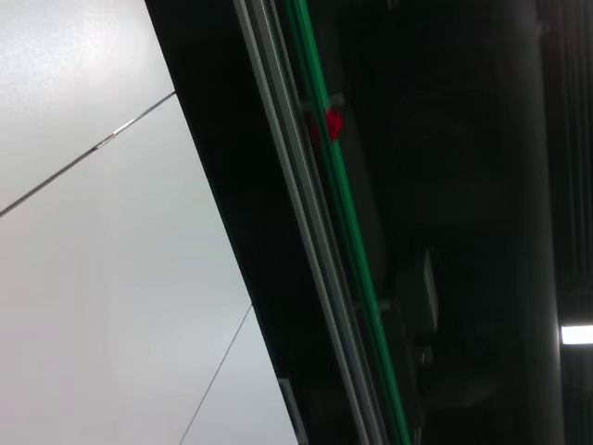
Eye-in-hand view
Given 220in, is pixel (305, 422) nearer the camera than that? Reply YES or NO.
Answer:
YES.
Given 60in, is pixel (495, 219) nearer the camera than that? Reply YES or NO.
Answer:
NO.
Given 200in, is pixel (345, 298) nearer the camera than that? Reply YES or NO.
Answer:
YES.
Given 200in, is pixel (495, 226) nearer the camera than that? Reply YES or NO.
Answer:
YES.
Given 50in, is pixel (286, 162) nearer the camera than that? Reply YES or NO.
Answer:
NO.
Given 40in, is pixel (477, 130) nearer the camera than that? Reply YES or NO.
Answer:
NO.
